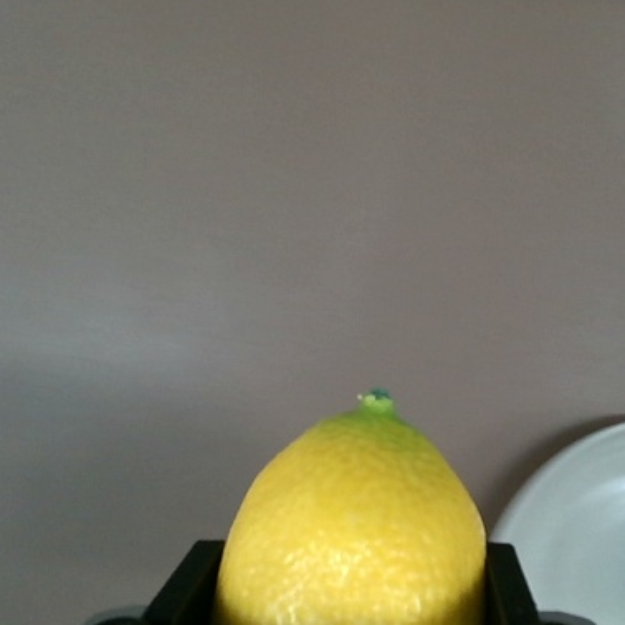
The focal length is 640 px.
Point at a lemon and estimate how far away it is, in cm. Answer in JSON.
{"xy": [349, 605], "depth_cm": 11.4}
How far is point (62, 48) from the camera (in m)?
0.368
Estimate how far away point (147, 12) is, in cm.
36.7
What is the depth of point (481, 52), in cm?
35.8
